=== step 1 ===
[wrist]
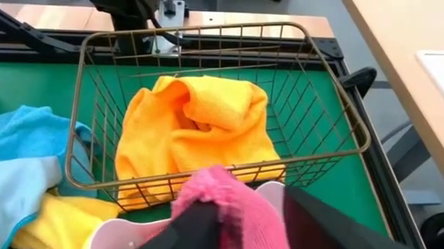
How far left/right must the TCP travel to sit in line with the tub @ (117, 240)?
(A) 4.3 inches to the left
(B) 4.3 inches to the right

(A) 4.3 inches to the left

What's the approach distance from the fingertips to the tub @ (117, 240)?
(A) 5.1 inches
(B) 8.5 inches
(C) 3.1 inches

(A) 5.1 inches

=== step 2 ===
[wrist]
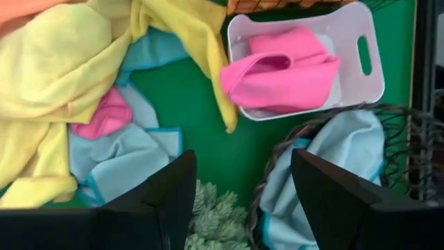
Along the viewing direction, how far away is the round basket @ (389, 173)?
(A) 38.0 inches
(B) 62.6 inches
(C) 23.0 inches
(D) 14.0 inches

(D) 14.0 inches

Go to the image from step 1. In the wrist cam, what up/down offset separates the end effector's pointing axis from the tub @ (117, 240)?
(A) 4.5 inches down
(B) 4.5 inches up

(A) 4.5 inches down

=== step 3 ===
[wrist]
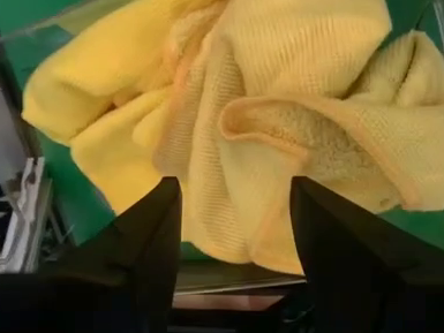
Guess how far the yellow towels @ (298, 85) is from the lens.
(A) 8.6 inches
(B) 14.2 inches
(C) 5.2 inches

(C) 5.2 inches

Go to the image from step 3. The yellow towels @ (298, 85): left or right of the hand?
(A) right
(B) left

(A) right

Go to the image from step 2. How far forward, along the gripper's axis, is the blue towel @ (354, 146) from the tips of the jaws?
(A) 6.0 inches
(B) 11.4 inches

(A) 6.0 inches

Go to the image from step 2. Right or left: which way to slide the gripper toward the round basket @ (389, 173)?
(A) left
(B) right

(B) right

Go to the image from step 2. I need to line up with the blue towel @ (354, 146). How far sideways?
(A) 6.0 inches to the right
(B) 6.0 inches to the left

(A) 6.0 inches to the right

